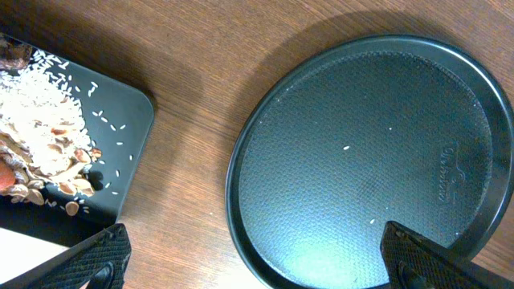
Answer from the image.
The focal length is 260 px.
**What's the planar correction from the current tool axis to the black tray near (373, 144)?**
right: 14.3 cm and down: 6.9 cm

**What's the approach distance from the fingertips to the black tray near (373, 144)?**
21.8 cm

